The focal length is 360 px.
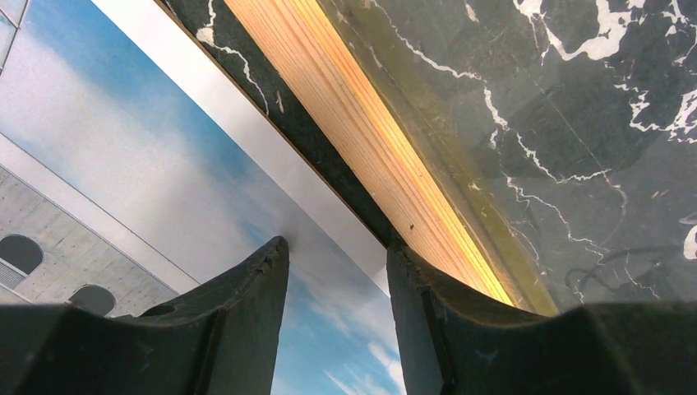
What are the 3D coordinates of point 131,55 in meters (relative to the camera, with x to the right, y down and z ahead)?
(-0.070, -0.049, 0.117)

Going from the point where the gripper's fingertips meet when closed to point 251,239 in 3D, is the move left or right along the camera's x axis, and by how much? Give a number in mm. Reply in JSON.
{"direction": "left", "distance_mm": 36}

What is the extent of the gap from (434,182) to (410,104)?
1.28 inches

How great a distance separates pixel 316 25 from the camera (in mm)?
114

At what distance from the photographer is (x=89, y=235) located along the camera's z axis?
0.147 m

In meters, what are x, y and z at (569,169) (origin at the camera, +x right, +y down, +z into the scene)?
(0.091, -0.013, 0.140)

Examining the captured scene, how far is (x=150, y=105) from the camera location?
12.4 cm

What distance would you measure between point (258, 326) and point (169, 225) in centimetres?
7.5

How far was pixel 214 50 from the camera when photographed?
0.119 meters

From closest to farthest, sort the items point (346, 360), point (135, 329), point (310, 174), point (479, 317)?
point (135, 329) → point (479, 317) → point (310, 174) → point (346, 360)

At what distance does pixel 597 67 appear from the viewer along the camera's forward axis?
123 millimetres

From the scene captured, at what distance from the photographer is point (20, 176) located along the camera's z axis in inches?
5.31

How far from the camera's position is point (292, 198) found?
0.141m

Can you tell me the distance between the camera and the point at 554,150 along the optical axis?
136 millimetres

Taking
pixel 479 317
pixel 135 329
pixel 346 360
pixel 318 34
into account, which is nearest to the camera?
pixel 135 329

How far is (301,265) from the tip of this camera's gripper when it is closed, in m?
0.020

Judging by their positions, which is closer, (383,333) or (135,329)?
(135,329)

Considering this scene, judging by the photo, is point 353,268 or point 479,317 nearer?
point 479,317

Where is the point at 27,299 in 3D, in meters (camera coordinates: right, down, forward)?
(-0.145, 0.045, 0.161)

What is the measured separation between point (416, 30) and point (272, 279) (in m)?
0.094

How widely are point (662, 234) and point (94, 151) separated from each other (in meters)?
0.238

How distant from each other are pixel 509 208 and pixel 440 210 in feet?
0.099

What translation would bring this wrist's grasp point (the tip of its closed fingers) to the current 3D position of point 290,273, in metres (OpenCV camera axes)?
(-0.020, 0.014, 0.008)

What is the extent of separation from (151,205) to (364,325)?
0.109 meters

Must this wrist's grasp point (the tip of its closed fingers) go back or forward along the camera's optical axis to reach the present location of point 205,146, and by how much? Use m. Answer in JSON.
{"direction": "back", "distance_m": 0.018}

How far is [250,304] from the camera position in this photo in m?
0.087

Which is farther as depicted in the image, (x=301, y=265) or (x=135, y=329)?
(x=301, y=265)
